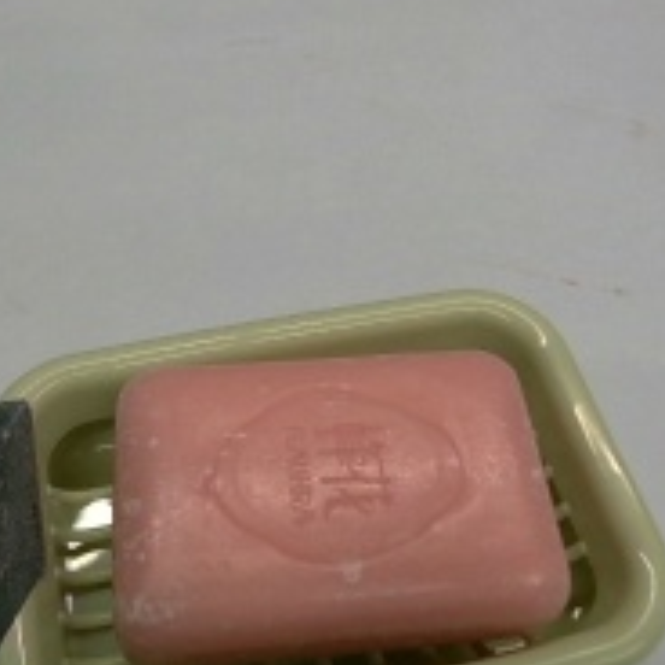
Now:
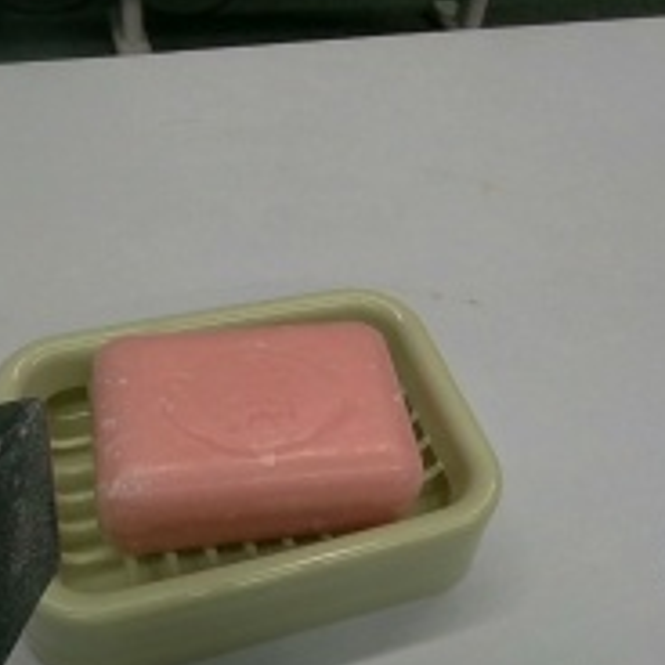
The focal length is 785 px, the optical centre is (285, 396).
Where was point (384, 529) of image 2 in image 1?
[510, 662]
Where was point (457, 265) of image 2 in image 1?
[598, 238]
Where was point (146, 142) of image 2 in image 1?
[206, 70]
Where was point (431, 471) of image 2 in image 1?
[570, 554]
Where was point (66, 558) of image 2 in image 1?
out of view
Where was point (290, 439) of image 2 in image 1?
[384, 538]
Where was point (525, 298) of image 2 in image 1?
out of view
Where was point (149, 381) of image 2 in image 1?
[189, 442]
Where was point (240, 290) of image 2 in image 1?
[318, 272]
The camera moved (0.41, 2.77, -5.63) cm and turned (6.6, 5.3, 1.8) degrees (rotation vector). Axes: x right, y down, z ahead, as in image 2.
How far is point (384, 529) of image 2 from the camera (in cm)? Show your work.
Match in image 1: (510, 662)
Lens distortion: small
Without the rotation = (510, 662) rotated by (-6.6, -5.3, -1.8) degrees = (451, 753)
Shift in y = 753 - 529 = 224 px
Pixels from centre = 753 - 396 = 357 px
Depth = (focal length * move down - pixels from centre * move ahead) / shift = (785 * 2.77 - 357 * (-5.63)) / 224 = (2174.45 - (-2009.91)) / 224 = 4184.36 / 224 = 18.7 cm
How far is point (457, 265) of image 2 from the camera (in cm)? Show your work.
Match in image 1: (598, 238)
Lens distortion: small
Without the rotation = (598, 238) rotated by (-6.6, -5.3, -1.8) degrees = (509, 326)
Shift in y = 326 - 265 = 61 px
Pixels from centre = 326 - 396 = -70 px
Depth = (focal length * move down - pixels from centre * move ahead) / shift = (785 * 2.77 - (-70) * (-5.63)) / 61 = (2174.45 - 394.1) / 61 = 1780.35 / 61 = 29.2 cm
